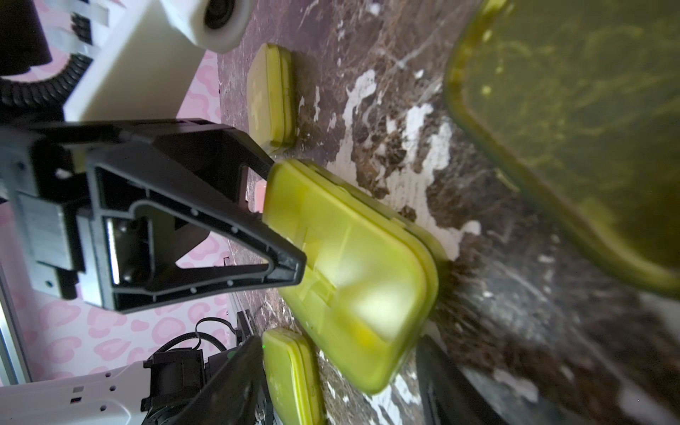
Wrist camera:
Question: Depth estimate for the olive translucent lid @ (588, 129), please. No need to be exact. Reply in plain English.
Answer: From where the picture was taken, the olive translucent lid @ (588, 129) is about 2 inches away.

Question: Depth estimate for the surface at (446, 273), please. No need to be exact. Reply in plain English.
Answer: From where the picture was taken, the surface at (446, 273) is about 3 inches away.

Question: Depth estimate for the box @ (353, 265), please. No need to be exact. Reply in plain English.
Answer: From where the picture was taken, the box @ (353, 265) is about 4 inches away.

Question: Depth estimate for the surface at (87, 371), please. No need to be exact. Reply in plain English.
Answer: From where the picture was taken, the surface at (87, 371) is about 22 inches away.

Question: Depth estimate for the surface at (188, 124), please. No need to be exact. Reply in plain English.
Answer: From where the picture was taken, the surface at (188, 124) is about 5 inches away.

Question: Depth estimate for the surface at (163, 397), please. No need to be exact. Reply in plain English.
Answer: From where the picture was taken, the surface at (163, 397) is about 12 inches away.

